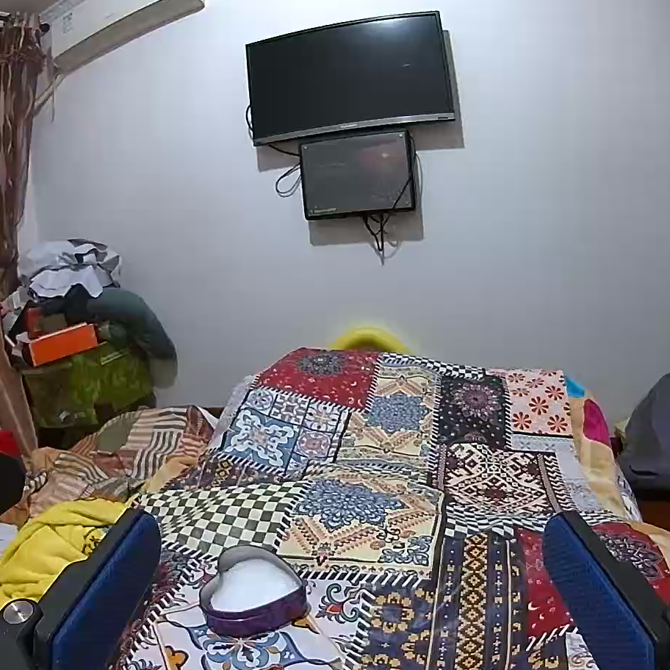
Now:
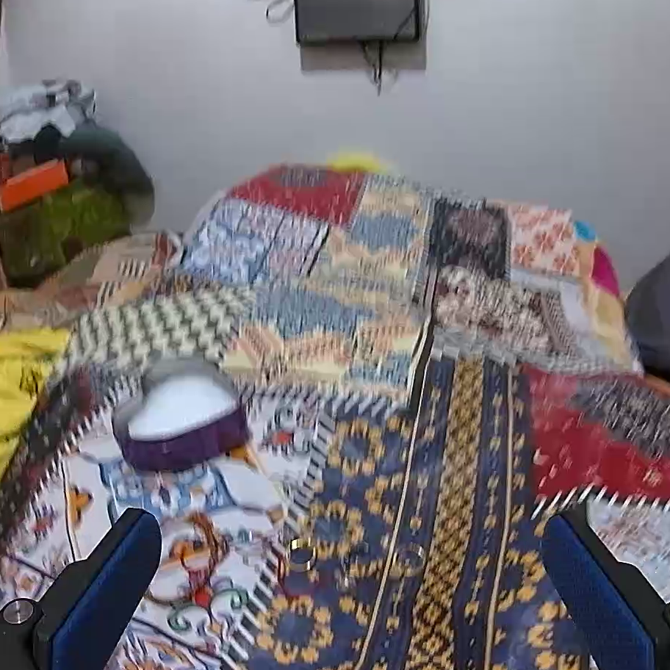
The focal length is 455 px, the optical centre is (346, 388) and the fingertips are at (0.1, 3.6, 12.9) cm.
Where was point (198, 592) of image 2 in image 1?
out of view
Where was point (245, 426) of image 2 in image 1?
[305, 601]
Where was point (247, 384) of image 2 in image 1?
[302, 567]
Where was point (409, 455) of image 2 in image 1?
[433, 616]
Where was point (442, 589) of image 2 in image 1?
out of view
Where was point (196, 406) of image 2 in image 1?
[265, 587]
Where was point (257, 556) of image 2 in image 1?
out of view
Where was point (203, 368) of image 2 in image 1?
[265, 555]
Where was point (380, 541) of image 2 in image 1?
out of view
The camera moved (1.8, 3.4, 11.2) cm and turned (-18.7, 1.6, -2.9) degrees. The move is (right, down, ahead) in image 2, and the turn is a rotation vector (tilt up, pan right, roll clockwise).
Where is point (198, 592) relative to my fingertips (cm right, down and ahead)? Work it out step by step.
Match in image 1: out of view, so can't triangulate
Depth by eye: about 23.5 cm
Right of the camera: about -8.6 cm
Down from the camera: about 11.8 cm
Offset = (right, down, depth) - fingertips = (-8.6, 11.8, 23.5) - (0.1, 3.6, 12.9) = (-8.7, 8.2, 10.6) cm
Between the fingers? no
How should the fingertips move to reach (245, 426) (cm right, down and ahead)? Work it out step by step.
Match in image 1: (305, 601)
Lens distortion: noticeable, but triangulation still works here
Without the rotation = (305, 601) rotated by (18.7, -1.6, 2.9) degrees = (290, 437)
Parallax in x = 290 - 245 = 45 px
Pixels from centre = 290 - 346 = -56 px
Depth = (focal length * move right - pixels from centre * move ahead) / parallax = (455 * 1.8 - (-56) * 11.2) / 45 = (819 - (-627.2)) / 45 = 1446.2 / 45 = 32.1 cm
Right of the camera: about -7.3 cm
Down from the camera: about 2.7 cm
Offset = (right, down, depth) - fingertips = (-7.3, 2.7, 32.1) - (0.1, 3.6, 12.9) = (-7.4, -0.9, 19.2) cm
Between the fingers? no
